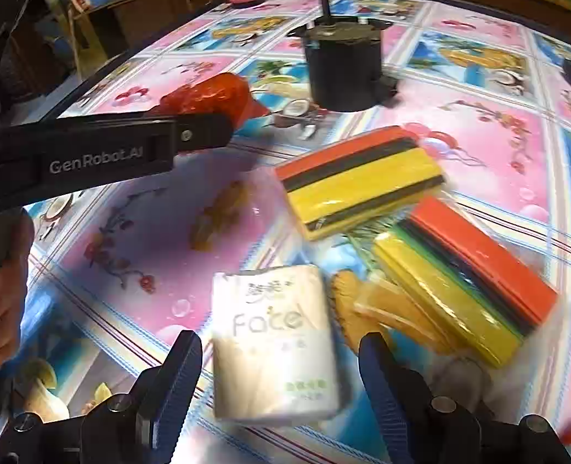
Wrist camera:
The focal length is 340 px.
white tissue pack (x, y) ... (x=275, y=344)
